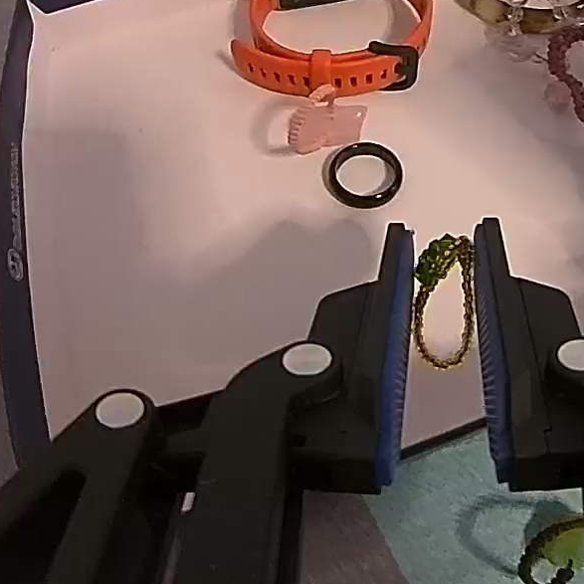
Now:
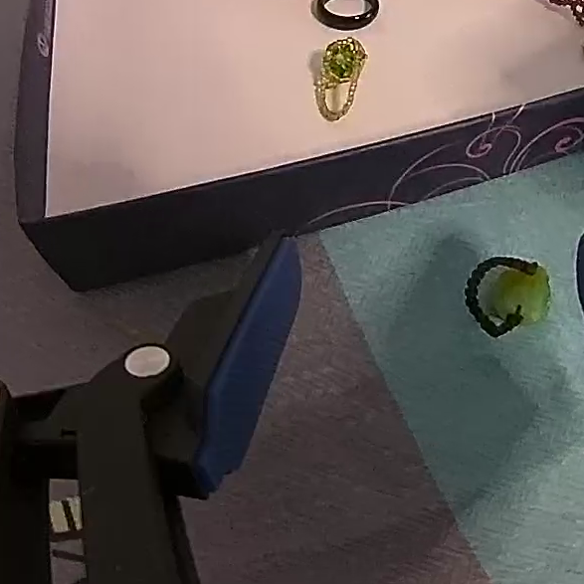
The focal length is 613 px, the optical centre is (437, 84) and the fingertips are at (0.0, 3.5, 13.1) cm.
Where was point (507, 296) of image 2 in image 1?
[560, 555]
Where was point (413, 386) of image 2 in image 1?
out of view
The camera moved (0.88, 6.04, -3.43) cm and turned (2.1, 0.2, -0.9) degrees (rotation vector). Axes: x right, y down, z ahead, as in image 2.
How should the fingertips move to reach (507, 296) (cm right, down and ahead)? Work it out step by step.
In image 1: (560, 555)
Lens distortion: too large to triangulate
Depth by eye ~ 13.9 cm
Right of the camera ~ 1.7 cm
Down from the camera ~ 5.1 cm
From the fingertips = (right, down, depth) - fingertips = (1.7, 5.1, 13.9) - (0.0, 3.5, 13.1) = (1.7, 1.6, 0.8) cm
Would the fingertips close on that exact spot? maybe
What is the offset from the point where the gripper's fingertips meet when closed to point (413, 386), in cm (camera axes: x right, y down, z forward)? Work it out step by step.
In image 1: out of view, so can't triangulate
Depth by eye ~ 12.7 cm
Right of the camera ~ -0.5 cm
Down from the camera ~ 6.9 cm
From the fingertips = (right, down, depth) - fingertips = (-0.5, 6.9, 12.7) - (0.0, 3.5, 13.1) = (-0.5, 3.4, -0.4) cm
Would the fingertips close on that exact spot? no
